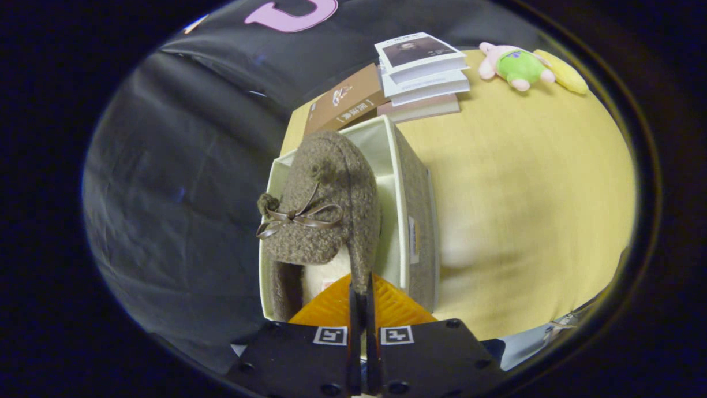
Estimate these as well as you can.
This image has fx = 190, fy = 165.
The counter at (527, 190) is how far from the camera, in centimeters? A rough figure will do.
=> About 20 cm from the camera.
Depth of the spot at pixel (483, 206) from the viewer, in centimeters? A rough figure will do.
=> Around 24 cm.
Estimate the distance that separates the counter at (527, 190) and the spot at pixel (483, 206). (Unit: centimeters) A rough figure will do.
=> 9 cm or so.
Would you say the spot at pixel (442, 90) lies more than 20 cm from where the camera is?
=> Yes.
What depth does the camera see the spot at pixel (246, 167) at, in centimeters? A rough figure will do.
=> It's about 67 cm away.
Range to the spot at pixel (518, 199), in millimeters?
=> Around 205 mm.
